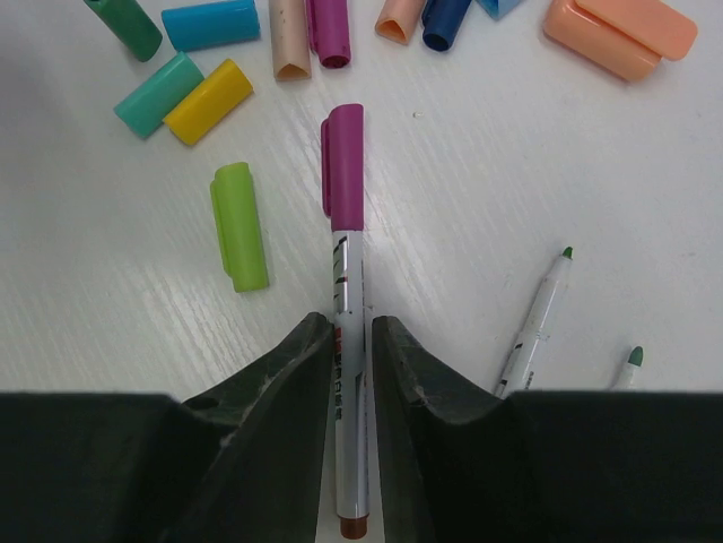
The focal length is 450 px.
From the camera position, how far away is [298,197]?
6.00 inches

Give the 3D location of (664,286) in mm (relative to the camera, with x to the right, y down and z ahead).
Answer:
(108, 7, 155)

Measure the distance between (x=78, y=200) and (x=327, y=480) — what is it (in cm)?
12.7

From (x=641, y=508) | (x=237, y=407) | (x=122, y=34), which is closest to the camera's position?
(x=641, y=508)

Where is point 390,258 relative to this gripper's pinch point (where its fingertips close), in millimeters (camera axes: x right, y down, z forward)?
(13, -22, 3)

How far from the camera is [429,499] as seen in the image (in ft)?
0.184

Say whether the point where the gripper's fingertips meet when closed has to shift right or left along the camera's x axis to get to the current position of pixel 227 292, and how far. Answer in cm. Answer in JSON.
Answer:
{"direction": "left", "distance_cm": 4.2}

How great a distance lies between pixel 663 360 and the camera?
15.4 centimetres

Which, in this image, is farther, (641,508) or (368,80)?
(368,80)

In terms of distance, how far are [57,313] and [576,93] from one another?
19.6 centimetres

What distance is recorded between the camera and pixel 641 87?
15.7 cm

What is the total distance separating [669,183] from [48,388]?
0.227 m

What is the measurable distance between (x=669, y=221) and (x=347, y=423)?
13.2 centimetres

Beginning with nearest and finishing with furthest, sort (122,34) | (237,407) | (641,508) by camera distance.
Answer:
(641,508), (237,407), (122,34)

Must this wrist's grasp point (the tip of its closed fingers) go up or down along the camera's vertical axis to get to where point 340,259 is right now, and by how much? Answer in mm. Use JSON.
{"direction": "up", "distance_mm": 21}

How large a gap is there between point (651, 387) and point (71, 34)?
9.29 inches

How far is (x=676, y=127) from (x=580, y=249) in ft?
0.187

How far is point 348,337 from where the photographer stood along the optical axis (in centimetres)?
14.0

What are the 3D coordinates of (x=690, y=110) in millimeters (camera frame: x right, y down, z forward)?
(119, -57, 157)

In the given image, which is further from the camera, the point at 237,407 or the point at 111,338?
the point at 111,338

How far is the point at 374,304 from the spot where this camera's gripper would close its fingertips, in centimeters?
1.0

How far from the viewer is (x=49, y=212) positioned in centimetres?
15.0

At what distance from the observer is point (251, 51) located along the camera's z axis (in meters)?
0.154

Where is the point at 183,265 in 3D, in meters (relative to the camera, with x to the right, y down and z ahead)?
(-0.060, -0.001, 0.151)

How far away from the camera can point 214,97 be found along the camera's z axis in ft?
0.479

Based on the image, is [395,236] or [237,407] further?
[395,236]

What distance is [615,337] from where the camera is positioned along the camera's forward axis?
15.4cm
